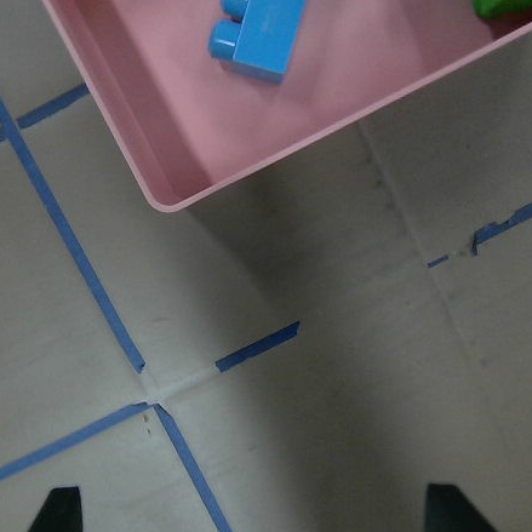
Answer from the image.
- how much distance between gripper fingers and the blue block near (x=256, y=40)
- 32.2 centimeters
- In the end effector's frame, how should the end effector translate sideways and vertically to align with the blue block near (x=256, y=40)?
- right by 1.5 centimeters, then up by 20.2 centimeters
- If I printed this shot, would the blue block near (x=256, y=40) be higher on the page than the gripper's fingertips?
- yes
